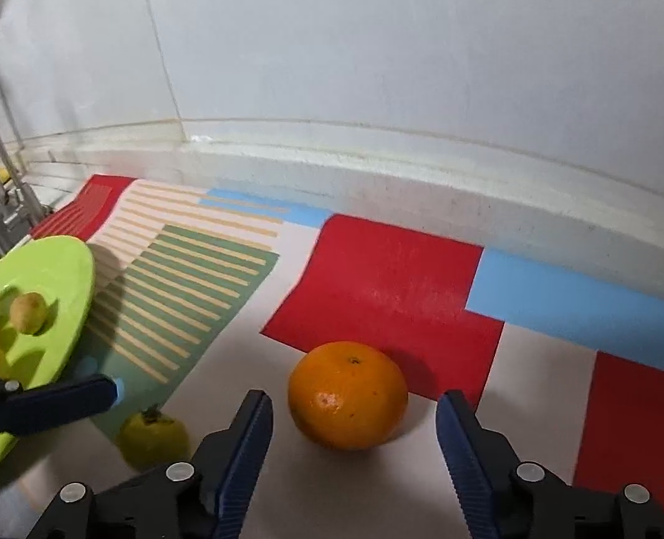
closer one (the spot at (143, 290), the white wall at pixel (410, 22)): the white wall at pixel (410, 22)
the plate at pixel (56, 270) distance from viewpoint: 23.2 centimetres
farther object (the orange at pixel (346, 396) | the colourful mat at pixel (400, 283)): the colourful mat
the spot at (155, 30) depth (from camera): 21.9 centimetres
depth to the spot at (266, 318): 18.6 centimetres
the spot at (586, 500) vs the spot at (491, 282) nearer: the spot at (586, 500)
